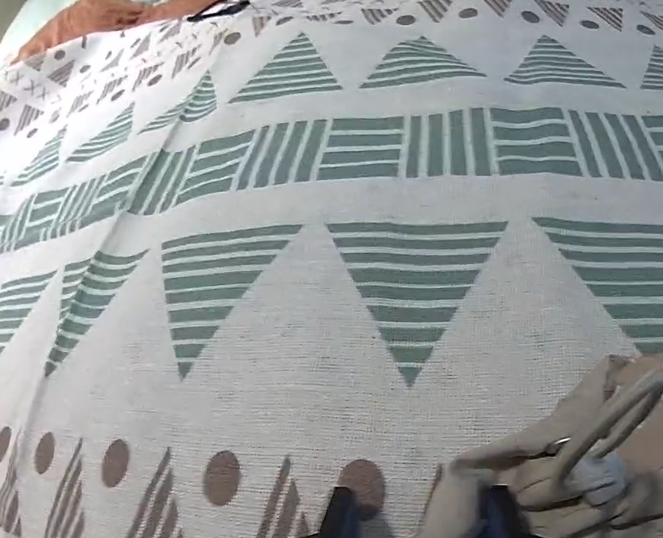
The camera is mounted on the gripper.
How much is the distance from the point at x=305, y=483 to the point at x=316, y=435? Answer in cm. 1.5cm
What's the z-distance of the point at x=474, y=36 from the camera? Answer in cm. 26.3cm
For my depth test, please say which of the point at x=86, y=263 and the point at x=466, y=312 is the farther object. the point at x=86, y=263
Please tell me whether the point at x=316, y=435 or the point at x=333, y=54 is farther from the camera. the point at x=333, y=54
